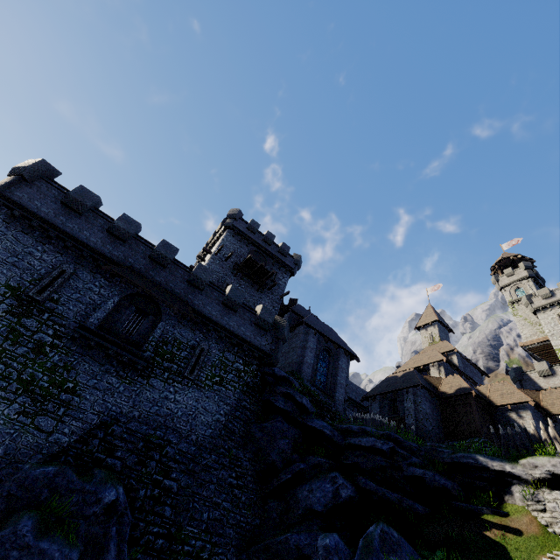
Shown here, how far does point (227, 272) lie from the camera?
30.7 metres

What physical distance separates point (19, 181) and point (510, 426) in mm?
40605

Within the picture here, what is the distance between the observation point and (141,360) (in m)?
16.1

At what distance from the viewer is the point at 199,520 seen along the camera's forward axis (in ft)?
45.8

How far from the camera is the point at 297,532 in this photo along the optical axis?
13.9 metres

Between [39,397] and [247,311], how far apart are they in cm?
1285

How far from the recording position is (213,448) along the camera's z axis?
53.8 ft

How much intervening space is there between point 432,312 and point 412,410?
25099 mm

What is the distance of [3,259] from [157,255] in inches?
305

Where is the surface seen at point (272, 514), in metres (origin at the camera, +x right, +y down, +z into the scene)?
(-0.41, 13.04, 15.54)

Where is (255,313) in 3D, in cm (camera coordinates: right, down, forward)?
(-199, 269, 2239)

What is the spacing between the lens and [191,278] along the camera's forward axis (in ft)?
66.1

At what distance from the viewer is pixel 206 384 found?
18016mm

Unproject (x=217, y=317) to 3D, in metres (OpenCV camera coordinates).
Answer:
(-4.55, 2.70, 20.34)

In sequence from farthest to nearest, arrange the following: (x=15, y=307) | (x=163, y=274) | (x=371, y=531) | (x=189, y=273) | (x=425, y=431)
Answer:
(x=425, y=431) > (x=189, y=273) > (x=163, y=274) > (x=15, y=307) > (x=371, y=531)

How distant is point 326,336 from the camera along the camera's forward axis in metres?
25.8

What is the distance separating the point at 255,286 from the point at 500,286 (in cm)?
5278

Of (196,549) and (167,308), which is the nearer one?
(196,549)

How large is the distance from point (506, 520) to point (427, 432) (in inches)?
375

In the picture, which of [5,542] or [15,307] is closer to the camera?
[5,542]

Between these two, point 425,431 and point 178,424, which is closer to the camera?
point 178,424

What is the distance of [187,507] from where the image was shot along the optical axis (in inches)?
550

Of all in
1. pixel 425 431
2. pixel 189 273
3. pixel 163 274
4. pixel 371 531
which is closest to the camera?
pixel 371 531
